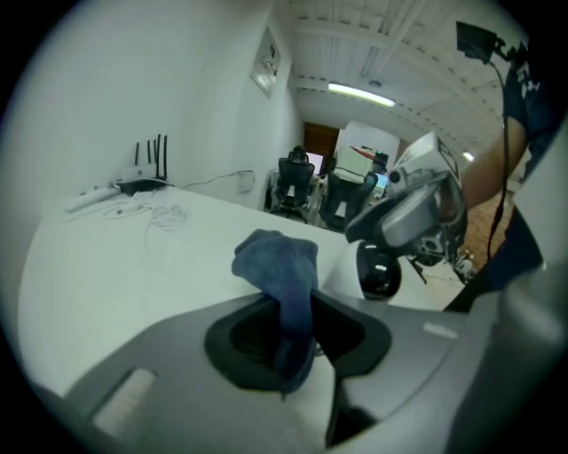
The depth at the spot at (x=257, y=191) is 1631 mm.
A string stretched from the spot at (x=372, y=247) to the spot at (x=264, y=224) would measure 283 mm.
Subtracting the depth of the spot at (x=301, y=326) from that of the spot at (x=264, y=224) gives 263 mm.
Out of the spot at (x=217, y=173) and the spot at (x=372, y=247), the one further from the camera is the spot at (x=217, y=173).
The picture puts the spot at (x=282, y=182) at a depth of 1871 mm.
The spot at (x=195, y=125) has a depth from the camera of 657 mm.
